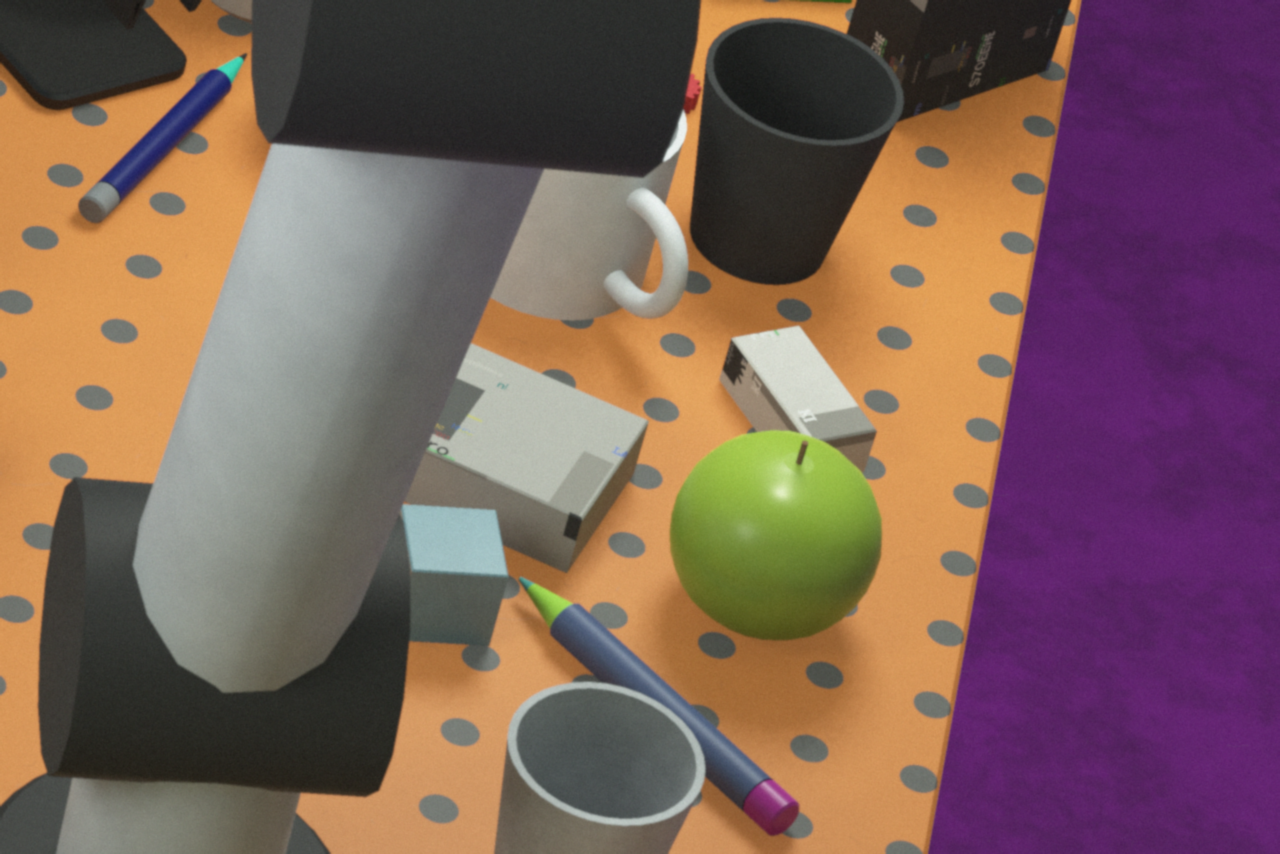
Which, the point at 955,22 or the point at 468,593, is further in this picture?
the point at 955,22

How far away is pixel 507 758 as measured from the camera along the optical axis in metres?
2.014

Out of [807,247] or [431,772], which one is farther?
[807,247]

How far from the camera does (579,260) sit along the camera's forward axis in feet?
7.593

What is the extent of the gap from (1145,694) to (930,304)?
4.317 feet

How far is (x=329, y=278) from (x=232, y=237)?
646 mm

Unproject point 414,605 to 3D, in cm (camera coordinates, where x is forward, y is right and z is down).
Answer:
(216.0, -8.3, 6.6)

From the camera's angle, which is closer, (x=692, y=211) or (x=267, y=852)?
(x=267, y=852)

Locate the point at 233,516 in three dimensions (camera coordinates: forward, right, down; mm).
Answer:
(1801, -125, 27)

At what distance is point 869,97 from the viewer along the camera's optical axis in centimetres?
237.4

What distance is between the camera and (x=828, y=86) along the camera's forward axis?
93.97 inches

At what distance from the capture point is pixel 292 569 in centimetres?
181.9

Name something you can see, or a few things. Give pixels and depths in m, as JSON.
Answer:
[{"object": "marker", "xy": [643, 679], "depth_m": 2.162}, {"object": "block", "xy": [454, 573], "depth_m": 2.152}]

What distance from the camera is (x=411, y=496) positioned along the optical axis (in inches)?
87.67

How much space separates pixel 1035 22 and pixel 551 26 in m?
0.947

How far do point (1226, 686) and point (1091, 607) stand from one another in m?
0.100

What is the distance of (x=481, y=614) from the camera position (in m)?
2.168

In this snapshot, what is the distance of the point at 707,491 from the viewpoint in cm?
218.1
